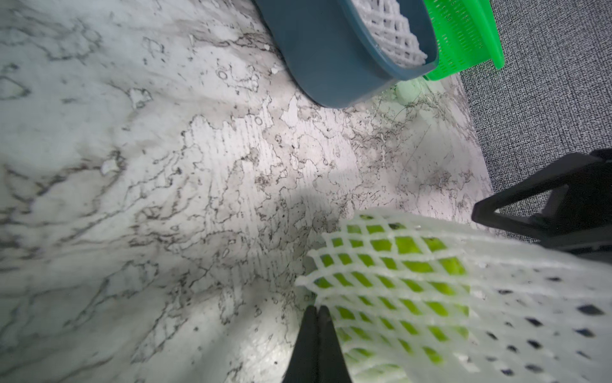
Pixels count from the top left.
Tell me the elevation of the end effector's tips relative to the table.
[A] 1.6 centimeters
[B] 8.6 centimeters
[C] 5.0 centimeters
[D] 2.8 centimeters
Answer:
D
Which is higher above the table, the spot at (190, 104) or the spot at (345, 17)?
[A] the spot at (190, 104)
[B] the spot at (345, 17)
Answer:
B
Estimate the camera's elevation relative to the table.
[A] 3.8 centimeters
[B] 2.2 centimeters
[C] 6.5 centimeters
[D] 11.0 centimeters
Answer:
D
